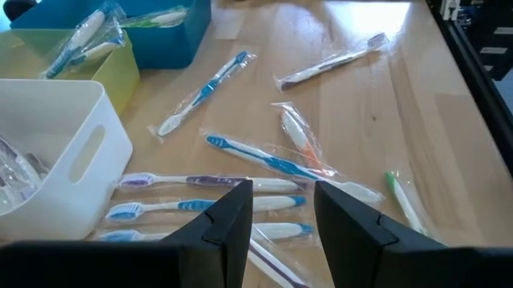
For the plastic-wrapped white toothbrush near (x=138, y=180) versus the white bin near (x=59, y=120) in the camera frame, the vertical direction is down.
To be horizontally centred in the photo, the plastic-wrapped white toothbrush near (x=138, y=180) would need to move right.
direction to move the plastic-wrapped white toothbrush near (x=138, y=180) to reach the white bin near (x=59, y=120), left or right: left
